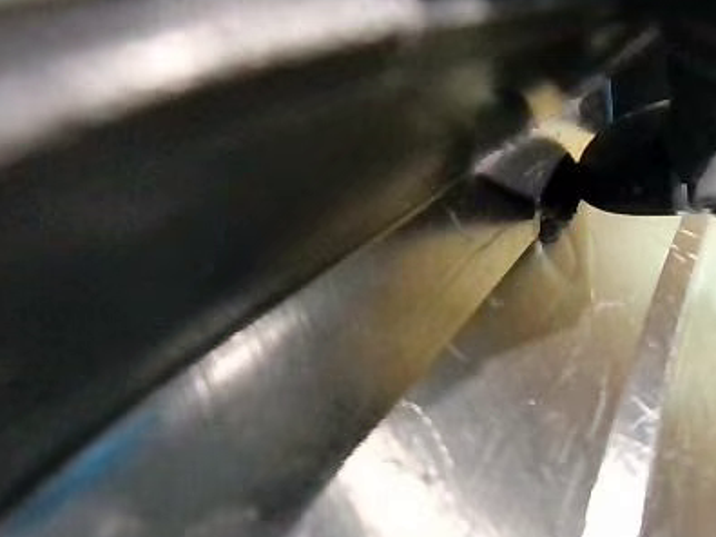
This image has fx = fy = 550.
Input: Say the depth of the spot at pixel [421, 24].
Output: 5.8 cm
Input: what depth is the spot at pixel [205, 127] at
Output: 5.9 cm
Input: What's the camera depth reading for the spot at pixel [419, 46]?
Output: 6.2 cm
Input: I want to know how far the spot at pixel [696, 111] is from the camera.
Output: 8.0 cm
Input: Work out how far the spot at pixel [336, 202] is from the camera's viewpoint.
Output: 8.5 cm
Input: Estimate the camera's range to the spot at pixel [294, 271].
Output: 9.0 cm
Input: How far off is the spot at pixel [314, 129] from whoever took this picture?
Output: 6.9 cm
